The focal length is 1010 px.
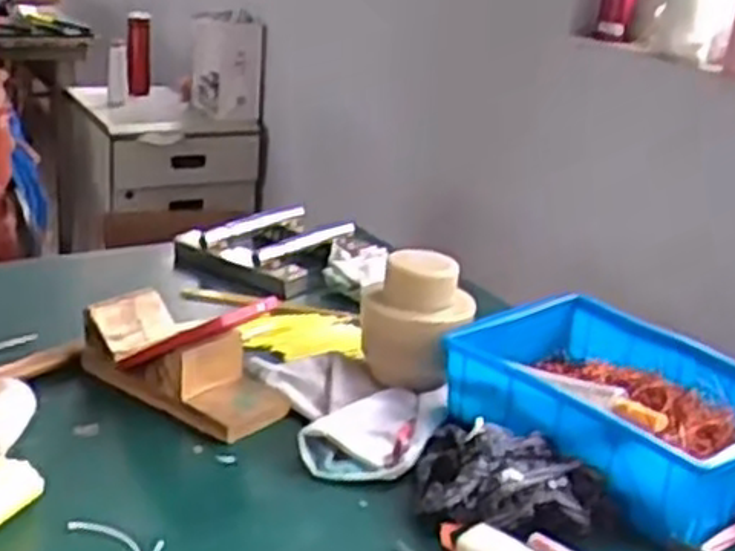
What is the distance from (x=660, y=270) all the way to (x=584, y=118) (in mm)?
307

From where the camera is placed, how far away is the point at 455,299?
3.286 ft

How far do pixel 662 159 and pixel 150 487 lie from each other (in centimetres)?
108.2

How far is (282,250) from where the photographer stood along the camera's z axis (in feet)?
4.13

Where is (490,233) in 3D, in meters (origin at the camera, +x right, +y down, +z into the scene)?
(0.257, -0.088, 2.087)

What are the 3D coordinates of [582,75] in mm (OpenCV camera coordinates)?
(382, -355, 1772)

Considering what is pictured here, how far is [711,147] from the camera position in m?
1.49

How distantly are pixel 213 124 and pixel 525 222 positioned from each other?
119.2 centimetres

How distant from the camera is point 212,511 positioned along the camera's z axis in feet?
2.61

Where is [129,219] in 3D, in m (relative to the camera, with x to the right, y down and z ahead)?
(-0.645, -0.152, 2.750)

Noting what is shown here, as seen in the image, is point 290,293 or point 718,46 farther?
point 718,46

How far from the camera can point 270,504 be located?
0.81m

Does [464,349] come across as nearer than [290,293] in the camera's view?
Yes

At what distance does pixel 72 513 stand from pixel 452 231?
1.53 meters

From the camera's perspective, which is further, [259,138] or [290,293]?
[259,138]

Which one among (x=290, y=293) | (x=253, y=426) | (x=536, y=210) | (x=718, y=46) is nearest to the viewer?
(x=253, y=426)

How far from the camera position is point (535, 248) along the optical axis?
1.97 m

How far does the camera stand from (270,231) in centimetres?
136.5

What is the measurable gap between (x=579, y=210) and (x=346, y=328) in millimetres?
796

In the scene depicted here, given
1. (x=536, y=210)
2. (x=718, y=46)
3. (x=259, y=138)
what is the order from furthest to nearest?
(x=259, y=138), (x=536, y=210), (x=718, y=46)

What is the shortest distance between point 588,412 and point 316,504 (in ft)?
0.78

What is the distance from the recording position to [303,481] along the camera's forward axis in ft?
2.80

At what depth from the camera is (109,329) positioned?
3.201 ft
